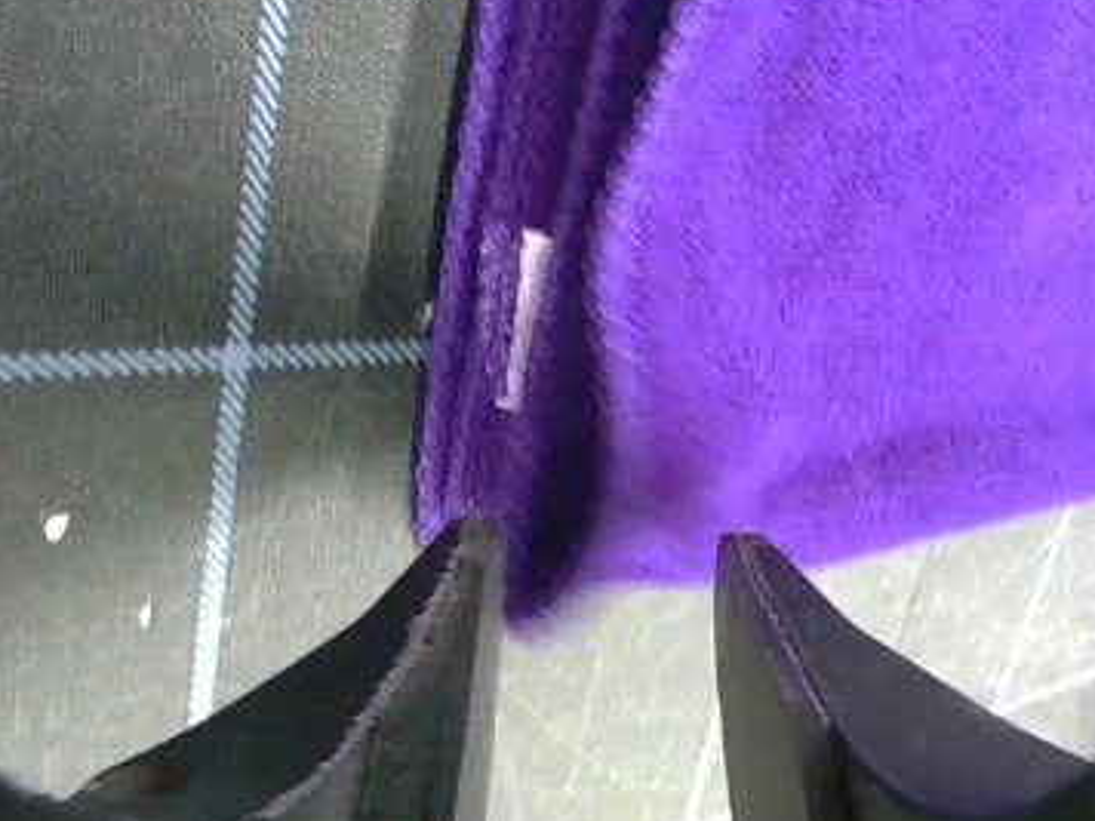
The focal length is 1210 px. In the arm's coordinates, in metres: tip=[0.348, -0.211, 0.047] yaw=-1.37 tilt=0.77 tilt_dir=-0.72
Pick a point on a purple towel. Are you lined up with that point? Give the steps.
Purple towel: at (988, 90)
Spot straight below the gripper: (517, 489)
Error right in the picture ≈ 0.086 m
Error up in the picture ≈ 0.044 m
Picture right, in the arm's axes = (cos(yaw), sin(yaw)) = (cos(-1.37), sin(-1.37)) = (0.199, -0.980)
Picture up, in the arm's axes = (-sin(yaw), cos(yaw)) = (0.980, 0.199)
Move = error right × picture right + error up × picture up = 0.086 × (0.199, -0.980) + 0.044 × (0.980, 0.199) = (0.060, -0.076) m
New position = tip + move = (0.348, -0.211) + (0.060, -0.076) = (0.408, -0.287) m
Distance to move = √(0.060² + (-0.076)²) = 0.097 m
Lined up (within 0.02 m)? 0.097 ≥ 0.02, so no
